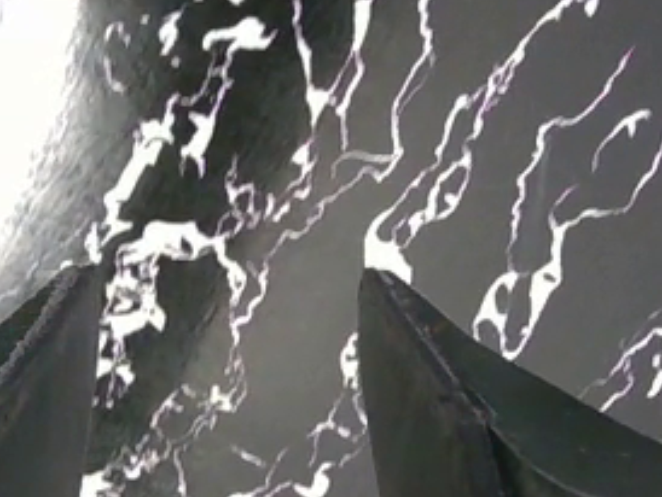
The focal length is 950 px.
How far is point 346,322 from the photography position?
1.202 feet

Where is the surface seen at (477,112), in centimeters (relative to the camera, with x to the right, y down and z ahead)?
(5.1, -4.9, 34.2)

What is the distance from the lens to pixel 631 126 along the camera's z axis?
0.36 m

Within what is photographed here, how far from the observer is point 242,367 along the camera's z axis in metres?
0.37

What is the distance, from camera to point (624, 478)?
0.235 ft

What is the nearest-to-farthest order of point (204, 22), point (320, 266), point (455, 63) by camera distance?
point (204, 22) < point (455, 63) < point (320, 266)

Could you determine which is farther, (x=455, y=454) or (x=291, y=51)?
(x=291, y=51)

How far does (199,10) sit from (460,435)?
9.71 inches

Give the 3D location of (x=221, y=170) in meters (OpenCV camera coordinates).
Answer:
(-0.039, -0.028, 0.332)

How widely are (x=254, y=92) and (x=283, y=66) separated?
0.044 feet

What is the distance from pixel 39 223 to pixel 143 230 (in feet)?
0.12

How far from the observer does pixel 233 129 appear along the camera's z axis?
32.7 cm

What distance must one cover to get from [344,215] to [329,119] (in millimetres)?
37

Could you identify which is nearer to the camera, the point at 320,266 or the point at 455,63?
the point at 455,63

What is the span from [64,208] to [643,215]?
0.22m

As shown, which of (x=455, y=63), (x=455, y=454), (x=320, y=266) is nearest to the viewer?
(x=455, y=454)

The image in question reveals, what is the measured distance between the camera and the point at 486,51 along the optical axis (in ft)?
1.09

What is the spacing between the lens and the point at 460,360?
106mm

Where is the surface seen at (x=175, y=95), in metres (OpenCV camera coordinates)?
(-0.054, -0.053, 0.318)

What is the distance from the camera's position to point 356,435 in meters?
0.39

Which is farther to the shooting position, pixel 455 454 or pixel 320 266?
pixel 320 266

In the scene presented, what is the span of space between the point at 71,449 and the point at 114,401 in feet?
0.80

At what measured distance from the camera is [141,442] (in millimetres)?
371
